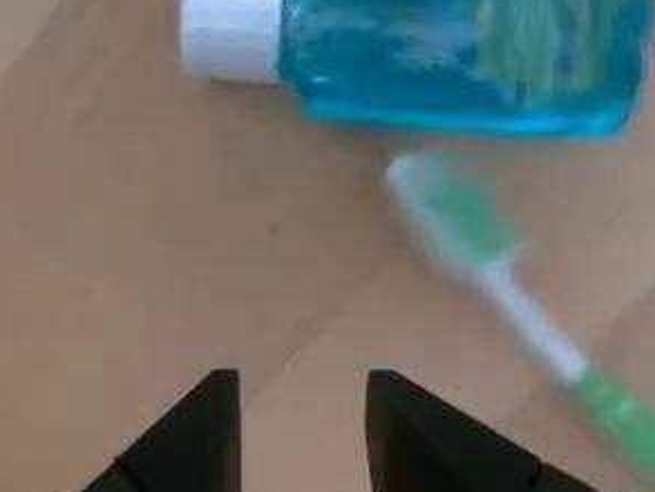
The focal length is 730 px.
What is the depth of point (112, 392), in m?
0.180
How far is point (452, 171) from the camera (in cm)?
16.0
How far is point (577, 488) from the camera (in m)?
0.070
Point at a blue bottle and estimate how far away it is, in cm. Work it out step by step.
Pixel: (470, 34)
Edge pixels: (181, 25), (650, 36)
Size in pixels = sqrt((650 - 181)**2 + (36 - 25)**2) = 469 px
Real size ~ 8.9 cm
Depth = focal length * real size / size in pixels = 730 * 8.9 / 469 = 13.9 cm
